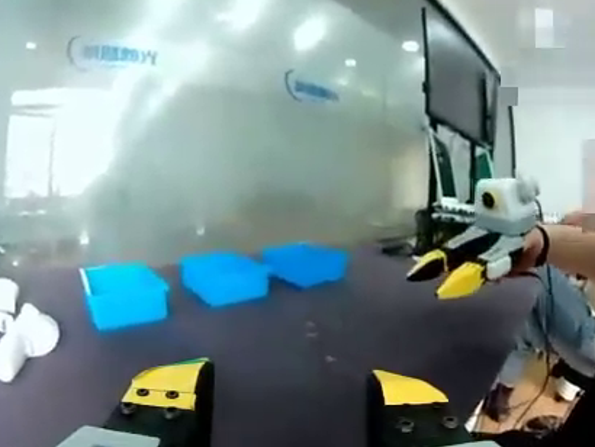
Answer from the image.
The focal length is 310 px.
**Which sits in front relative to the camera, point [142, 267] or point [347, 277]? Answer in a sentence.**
Comparing point [142, 267] and point [347, 277], the smaller distance from the camera belongs to point [142, 267].

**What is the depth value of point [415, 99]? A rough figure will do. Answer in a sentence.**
Along the camera's viewing axis, point [415, 99] is 139 cm out.

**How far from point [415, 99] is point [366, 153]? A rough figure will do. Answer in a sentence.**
From point [366, 153] to point [415, 99] it is 52 cm.

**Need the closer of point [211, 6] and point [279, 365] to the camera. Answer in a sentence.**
Of point [211, 6] and point [279, 365], the lower depth value goes to point [279, 365].

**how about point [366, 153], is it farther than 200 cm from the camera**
no

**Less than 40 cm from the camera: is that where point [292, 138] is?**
no

